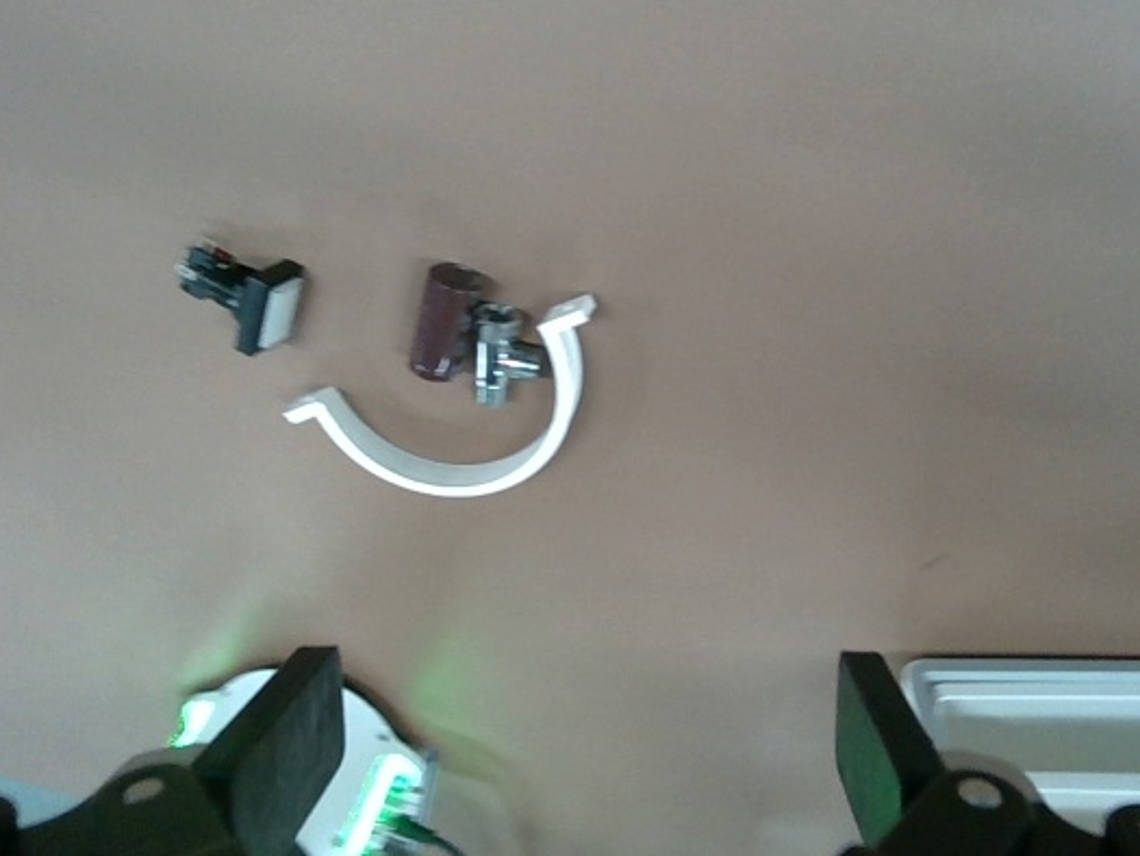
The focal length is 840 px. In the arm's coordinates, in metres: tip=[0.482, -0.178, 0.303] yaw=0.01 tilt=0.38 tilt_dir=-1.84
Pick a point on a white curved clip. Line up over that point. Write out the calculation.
White curved clip: pixel (383, 457)
Going straight down, the gripper lands at: (685, 236)
Gap right in the image: about -0.181 m
Gap up in the image: about -0.138 m
Image right, in the arm's axes = (cos(yaw), sin(yaw)) = (cos(0.01), sin(0.01)) = (1.000, 0.010)
Image up, in the arm's axes = (-sin(yaw), cos(yaw)) = (-0.010, 1.000)
Move = gap right * image right + gap up * image up = -0.181 * (1.000, 0.010) + (-0.138) * (-0.010, 1.000) = (-0.180, -0.140) m
New position = tip + move = (0.482, -0.178) + (-0.180, -0.140) = (0.302, -0.318) m
Distance to move = sqrt((-0.180)^2 + (-0.140)^2) = 0.228 m
Lined up before the move (within 0.02 m)? 0.228 >= 0.02, so no
